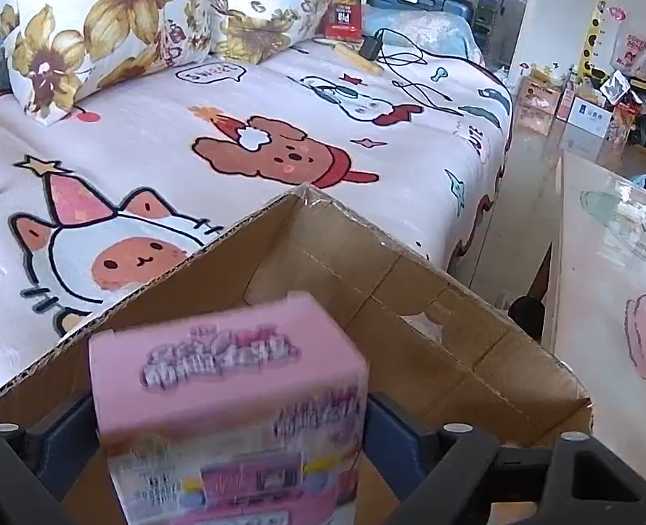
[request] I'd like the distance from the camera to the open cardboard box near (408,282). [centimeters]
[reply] 27.8 centimetres
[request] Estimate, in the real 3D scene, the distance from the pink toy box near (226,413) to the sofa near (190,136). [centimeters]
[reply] 66.9 centimetres
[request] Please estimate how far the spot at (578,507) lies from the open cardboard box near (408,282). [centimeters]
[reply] 21.1 centimetres
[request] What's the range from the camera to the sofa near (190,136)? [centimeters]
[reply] 72.3 centimetres
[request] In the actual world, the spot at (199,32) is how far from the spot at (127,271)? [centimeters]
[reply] 62.4 centimetres
